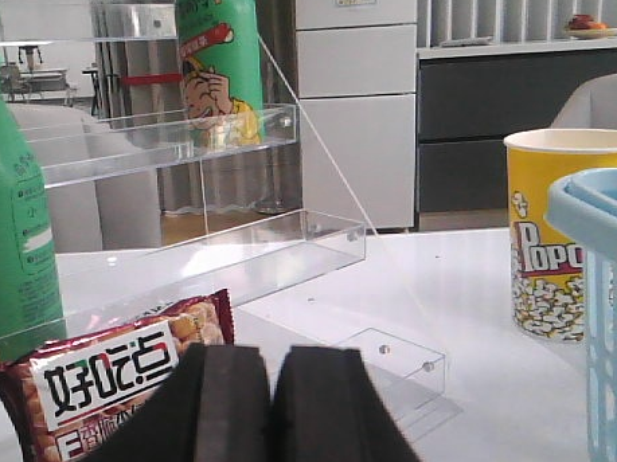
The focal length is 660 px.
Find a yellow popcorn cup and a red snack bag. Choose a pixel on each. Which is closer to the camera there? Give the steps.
Yellow popcorn cup: at (541, 155), depth ≈ 54.6 cm
Red snack bag: at (66, 394), depth ≈ 34.1 cm
Depths: 34.1 < 54.6
Closer to the camera: red snack bag
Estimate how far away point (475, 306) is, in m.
0.69
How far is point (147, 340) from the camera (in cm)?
37.1
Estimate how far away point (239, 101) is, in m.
0.53
